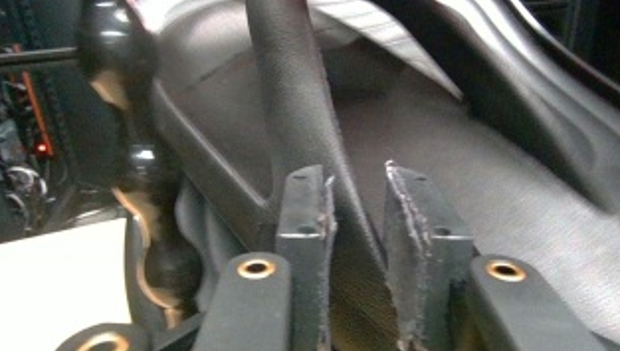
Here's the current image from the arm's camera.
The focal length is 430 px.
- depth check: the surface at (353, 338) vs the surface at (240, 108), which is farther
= surface at (240, 108)
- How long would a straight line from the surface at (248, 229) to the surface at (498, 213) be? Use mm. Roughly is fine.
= 118
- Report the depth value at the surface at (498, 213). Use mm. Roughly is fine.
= 195
